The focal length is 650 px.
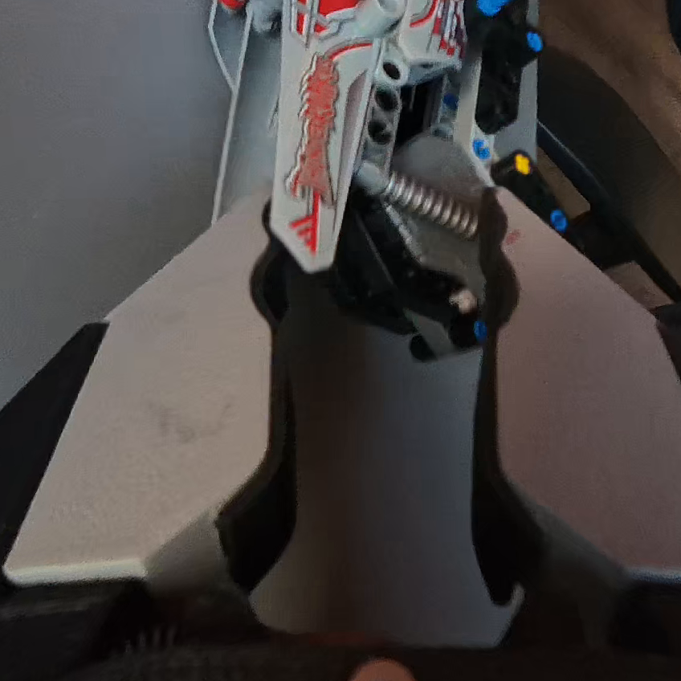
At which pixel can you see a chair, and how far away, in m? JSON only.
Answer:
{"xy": [635, 148], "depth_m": 0.412}

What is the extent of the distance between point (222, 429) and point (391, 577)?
0.374 ft

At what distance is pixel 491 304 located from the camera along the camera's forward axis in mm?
107

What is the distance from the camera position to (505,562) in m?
0.079

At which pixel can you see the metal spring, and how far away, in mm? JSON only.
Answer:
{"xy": [422, 202], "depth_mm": 127}

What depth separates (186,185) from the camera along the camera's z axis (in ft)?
0.509

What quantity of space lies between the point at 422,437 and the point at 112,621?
0.137 m

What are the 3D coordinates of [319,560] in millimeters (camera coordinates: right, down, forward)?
(-4, 51, 166)

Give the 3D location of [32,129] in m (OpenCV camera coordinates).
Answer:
(-0.063, -0.045, 0.134)

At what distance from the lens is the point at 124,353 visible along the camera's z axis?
0.300 ft

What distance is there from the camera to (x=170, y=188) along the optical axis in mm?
153

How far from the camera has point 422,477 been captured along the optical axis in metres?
0.192

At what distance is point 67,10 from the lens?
5.56 inches

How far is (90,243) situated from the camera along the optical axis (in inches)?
5.47
